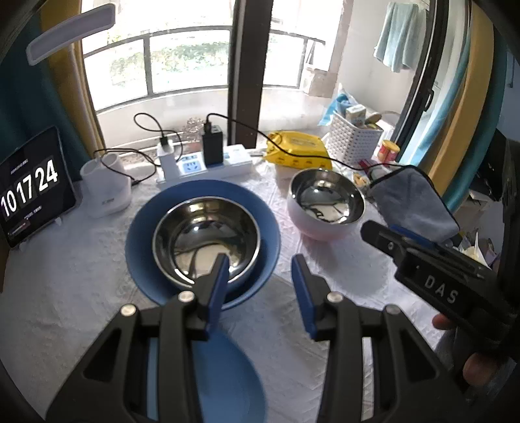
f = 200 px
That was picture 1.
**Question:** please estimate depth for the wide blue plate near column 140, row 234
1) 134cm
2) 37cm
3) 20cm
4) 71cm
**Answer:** 3) 20cm

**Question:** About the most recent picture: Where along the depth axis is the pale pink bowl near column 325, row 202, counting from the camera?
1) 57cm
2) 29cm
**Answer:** 2) 29cm

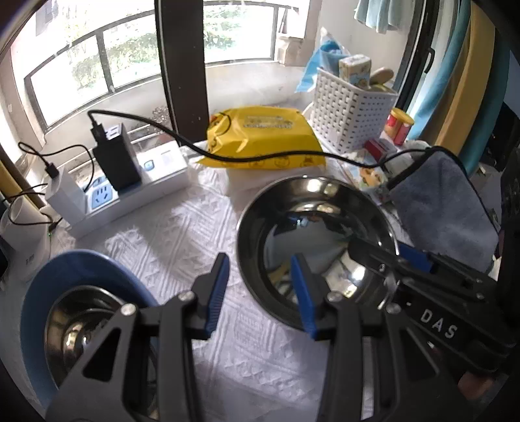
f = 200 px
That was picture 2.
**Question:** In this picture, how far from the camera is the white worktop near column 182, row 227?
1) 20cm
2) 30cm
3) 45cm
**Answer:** 1) 20cm

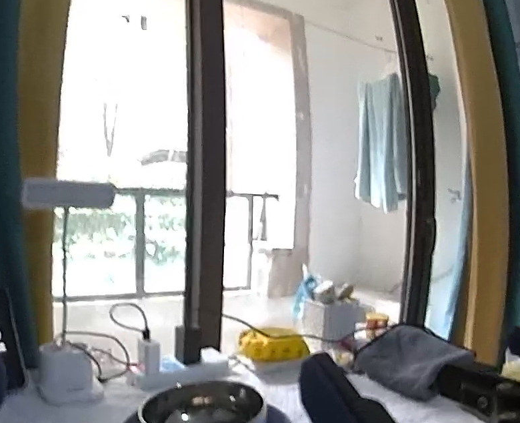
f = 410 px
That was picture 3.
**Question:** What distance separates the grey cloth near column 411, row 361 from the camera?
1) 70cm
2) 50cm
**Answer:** 1) 70cm

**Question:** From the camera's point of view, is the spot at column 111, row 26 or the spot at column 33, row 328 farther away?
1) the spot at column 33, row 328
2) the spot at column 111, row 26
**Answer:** 2) the spot at column 111, row 26

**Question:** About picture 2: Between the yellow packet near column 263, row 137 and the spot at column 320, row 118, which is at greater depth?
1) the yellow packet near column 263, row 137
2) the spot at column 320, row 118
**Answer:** 2) the spot at column 320, row 118

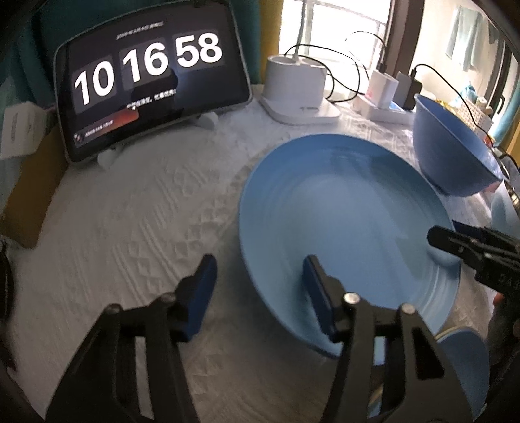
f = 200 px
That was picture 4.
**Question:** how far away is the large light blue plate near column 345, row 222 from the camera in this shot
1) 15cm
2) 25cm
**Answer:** 1) 15cm

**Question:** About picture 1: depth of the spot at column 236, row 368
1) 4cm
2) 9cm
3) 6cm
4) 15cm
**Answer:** 4) 15cm

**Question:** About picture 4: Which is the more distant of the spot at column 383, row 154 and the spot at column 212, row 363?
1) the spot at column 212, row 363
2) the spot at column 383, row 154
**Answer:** 2) the spot at column 383, row 154

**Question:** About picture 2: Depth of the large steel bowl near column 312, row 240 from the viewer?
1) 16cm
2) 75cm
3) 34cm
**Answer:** 1) 16cm

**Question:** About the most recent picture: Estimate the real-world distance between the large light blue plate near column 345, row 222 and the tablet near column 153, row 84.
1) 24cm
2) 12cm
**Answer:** 1) 24cm

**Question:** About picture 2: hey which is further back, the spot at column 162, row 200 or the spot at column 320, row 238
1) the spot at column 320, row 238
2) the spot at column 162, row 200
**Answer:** 2) the spot at column 162, row 200

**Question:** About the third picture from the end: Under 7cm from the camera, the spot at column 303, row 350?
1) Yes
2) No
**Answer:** 2) No

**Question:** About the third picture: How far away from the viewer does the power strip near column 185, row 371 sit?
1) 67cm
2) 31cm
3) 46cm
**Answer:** 1) 67cm

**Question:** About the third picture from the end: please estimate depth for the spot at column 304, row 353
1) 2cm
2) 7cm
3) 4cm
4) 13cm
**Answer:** 4) 13cm

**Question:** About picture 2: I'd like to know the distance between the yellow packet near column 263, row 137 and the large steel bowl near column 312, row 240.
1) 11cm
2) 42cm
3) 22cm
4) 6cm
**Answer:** 1) 11cm

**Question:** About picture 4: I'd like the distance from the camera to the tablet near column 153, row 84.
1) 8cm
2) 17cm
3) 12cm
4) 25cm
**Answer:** 2) 17cm

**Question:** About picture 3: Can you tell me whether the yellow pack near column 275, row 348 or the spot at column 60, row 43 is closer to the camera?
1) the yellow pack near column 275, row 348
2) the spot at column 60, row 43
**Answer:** 2) the spot at column 60, row 43

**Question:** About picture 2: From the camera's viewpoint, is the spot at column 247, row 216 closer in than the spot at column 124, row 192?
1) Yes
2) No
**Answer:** 1) Yes

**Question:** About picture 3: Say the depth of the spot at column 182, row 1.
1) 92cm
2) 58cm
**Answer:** 1) 92cm

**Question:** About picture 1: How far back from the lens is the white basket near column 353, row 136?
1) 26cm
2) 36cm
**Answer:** 2) 36cm

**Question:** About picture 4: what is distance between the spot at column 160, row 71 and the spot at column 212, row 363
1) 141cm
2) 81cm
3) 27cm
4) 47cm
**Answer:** 3) 27cm

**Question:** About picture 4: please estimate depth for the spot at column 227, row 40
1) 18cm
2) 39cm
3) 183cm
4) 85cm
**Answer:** 1) 18cm

